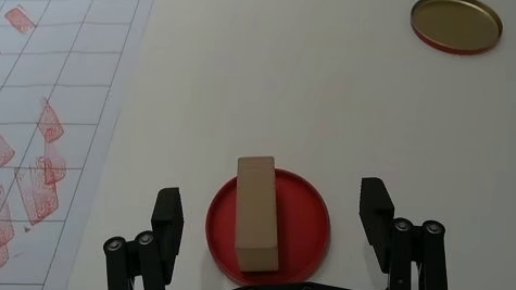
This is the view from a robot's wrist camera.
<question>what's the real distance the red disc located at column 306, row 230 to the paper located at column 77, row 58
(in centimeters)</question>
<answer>21.0 centimeters.</answer>
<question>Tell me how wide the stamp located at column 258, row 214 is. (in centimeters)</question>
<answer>1.8 centimeters.</answer>
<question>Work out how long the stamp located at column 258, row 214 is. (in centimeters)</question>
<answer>5.4 centimeters.</answer>
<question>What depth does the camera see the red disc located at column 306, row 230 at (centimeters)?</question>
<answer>22.4 centimeters.</answer>
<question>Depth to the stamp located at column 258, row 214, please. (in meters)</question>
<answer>0.195 meters.</answer>
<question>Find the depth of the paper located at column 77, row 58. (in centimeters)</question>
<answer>31.8 centimeters.</answer>
